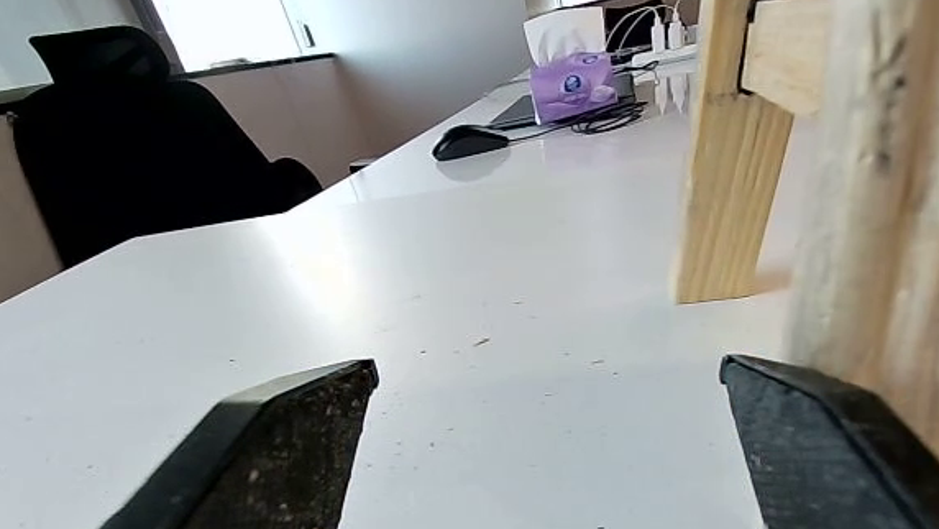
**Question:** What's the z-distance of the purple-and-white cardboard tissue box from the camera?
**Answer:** ~0.689 meters

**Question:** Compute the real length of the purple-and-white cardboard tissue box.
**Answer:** ~0.112 meters

